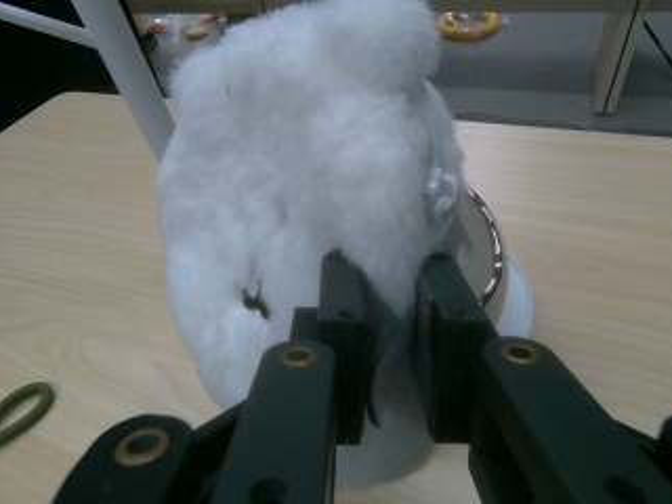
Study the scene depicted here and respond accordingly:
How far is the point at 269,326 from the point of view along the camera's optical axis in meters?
0.125

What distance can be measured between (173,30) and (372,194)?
2829 mm

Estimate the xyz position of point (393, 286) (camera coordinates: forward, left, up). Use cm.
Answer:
(9.1, -1.1, -0.7)

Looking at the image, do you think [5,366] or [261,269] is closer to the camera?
[261,269]

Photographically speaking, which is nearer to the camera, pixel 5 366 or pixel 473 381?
pixel 473 381

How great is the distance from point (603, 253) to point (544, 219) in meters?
0.050

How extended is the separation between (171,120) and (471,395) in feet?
0.840

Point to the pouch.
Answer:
(307, 198)

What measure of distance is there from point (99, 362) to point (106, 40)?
0.720 feet

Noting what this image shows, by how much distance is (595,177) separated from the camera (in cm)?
38.2

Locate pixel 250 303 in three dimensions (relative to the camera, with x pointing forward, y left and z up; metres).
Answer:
(0.137, 0.025, -0.015)

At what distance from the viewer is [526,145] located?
1.396ft

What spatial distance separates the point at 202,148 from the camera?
0.464 feet

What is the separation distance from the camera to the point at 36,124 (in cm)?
60.8

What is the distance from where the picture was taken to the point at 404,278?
91 millimetres

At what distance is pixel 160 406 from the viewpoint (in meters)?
0.300

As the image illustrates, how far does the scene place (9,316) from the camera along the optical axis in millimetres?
379

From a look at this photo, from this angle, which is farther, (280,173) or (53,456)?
(53,456)
